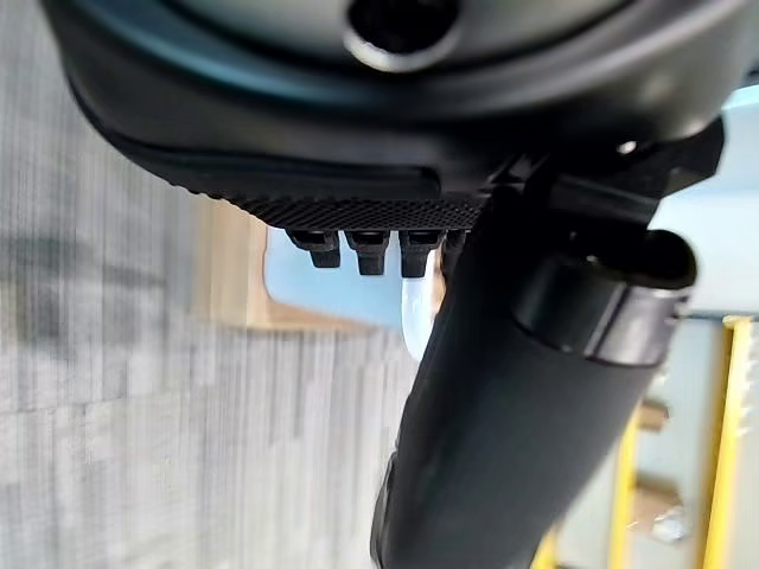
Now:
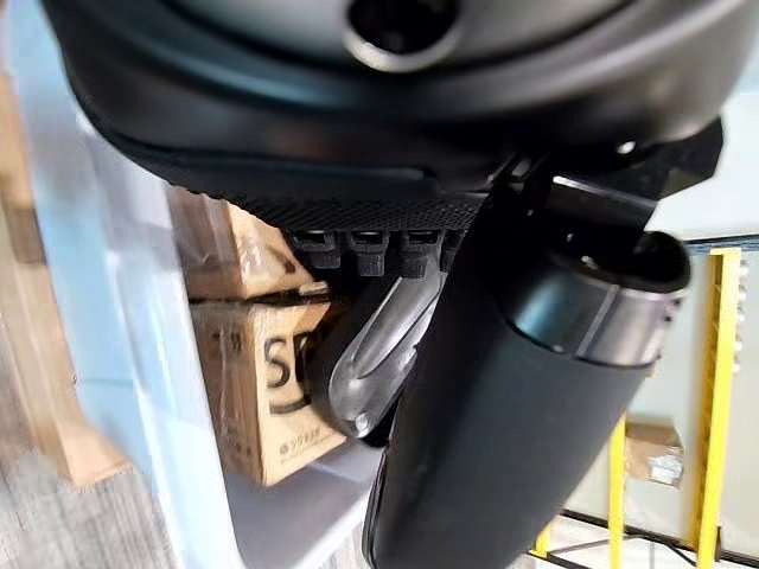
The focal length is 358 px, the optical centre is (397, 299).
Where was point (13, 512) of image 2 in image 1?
[164, 367]
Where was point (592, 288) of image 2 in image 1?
on the gripper
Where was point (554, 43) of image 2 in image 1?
on the gripper
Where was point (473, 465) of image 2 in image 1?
on the gripper
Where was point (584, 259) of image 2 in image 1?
on the gripper
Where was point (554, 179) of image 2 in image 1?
on the gripper
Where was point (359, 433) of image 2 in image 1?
hidden
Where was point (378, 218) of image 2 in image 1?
on the gripper
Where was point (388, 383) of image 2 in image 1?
hidden
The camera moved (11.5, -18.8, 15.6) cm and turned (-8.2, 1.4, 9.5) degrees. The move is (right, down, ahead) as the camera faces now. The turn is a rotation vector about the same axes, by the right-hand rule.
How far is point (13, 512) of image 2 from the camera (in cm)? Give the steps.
Match in image 1: (164, 367)
Lens distortion: too large to triangulate
Depth ~ 45.5 cm
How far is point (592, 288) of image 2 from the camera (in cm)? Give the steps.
Match in image 1: it moves with the camera, so can't triangulate
Depth ~ 4.9 cm
